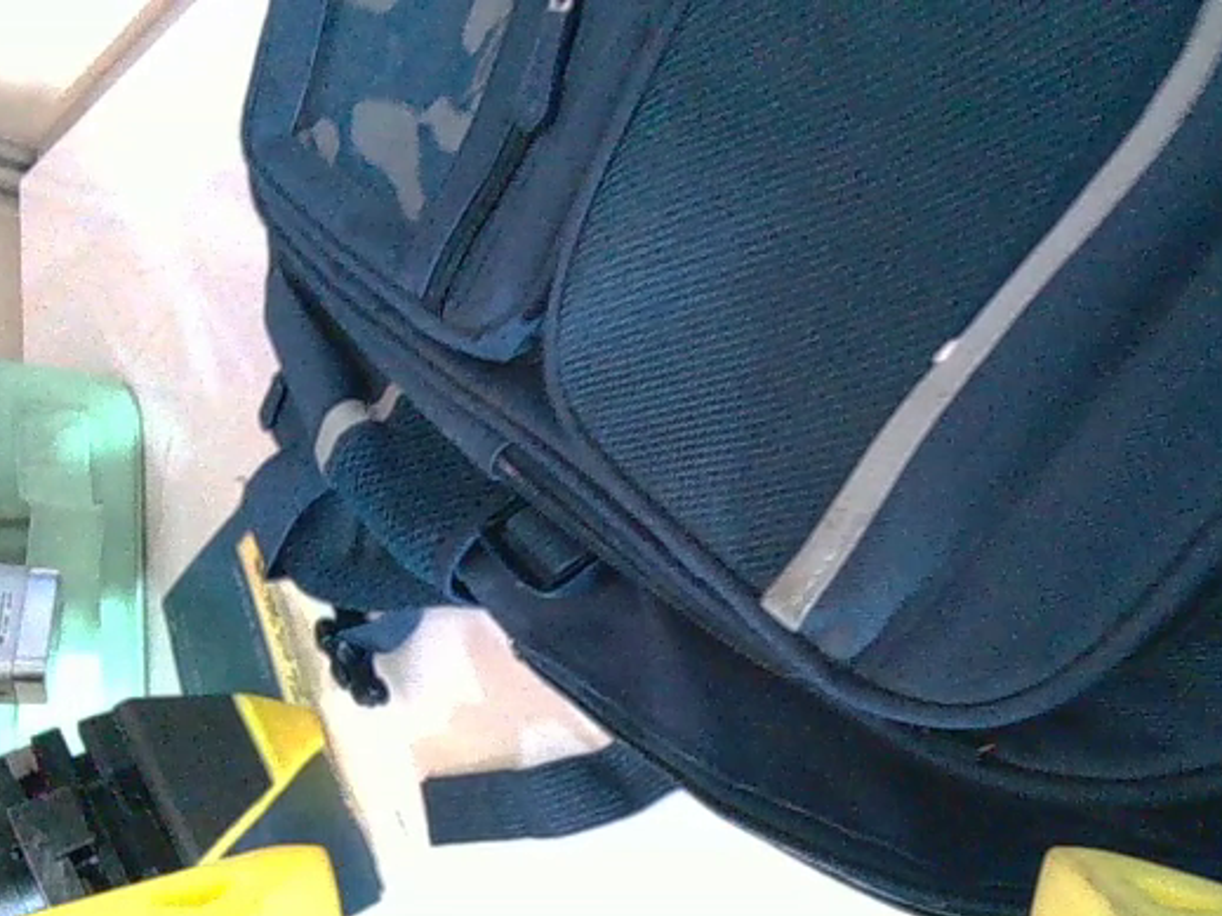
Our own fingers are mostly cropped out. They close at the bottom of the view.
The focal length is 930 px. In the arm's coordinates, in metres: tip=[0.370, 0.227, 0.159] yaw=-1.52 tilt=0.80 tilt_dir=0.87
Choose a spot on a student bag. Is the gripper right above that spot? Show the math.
Student bag: at (914, 354)
Going straight down, the gripper lands at: (993, 770)
Error right in the image ≈ -0.007 m
Error up in the image ≈ 0.073 m
Image right, in the arm's axes = (cos(yaw), sin(yaw)) = (cos(-1.52), sin(-1.52)) = (0.051, -0.999)
Image up, in the arm's axes = (-sin(yaw), cos(yaw)) = (0.999, 0.051)
Move = error right * image right + error up * image up = -0.007 * (0.051, -0.999) + 0.073 * (0.999, 0.051) = (0.073, 0.011) m
New position = tip + move = (0.370, 0.227) + (0.073, 0.011) = (0.443, 0.238) m
Distance to move = sqrt(0.073^2 + 0.011^2) = 0.074 m
Lined up (within 0.02 m)? 0.074 >= 0.02, so no
